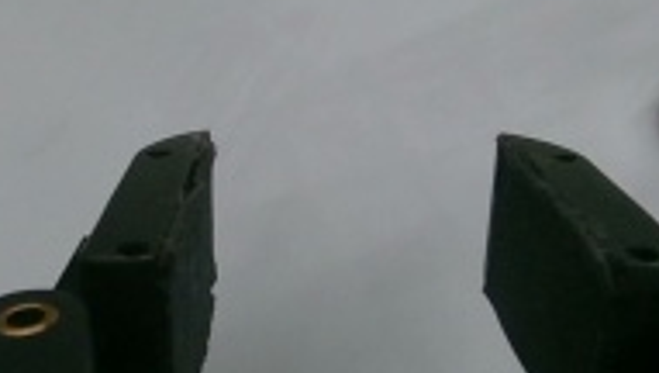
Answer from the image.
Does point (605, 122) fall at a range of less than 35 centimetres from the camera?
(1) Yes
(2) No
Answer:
1
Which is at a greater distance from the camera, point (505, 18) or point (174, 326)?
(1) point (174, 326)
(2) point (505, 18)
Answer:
2
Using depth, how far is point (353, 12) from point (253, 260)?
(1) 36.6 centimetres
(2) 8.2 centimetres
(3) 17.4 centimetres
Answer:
2
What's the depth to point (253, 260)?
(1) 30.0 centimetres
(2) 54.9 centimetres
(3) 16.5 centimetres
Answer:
3
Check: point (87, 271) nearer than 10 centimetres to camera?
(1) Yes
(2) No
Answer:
1
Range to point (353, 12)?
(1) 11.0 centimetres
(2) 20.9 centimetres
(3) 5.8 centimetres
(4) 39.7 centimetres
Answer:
2
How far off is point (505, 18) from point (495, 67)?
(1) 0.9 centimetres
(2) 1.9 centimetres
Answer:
2
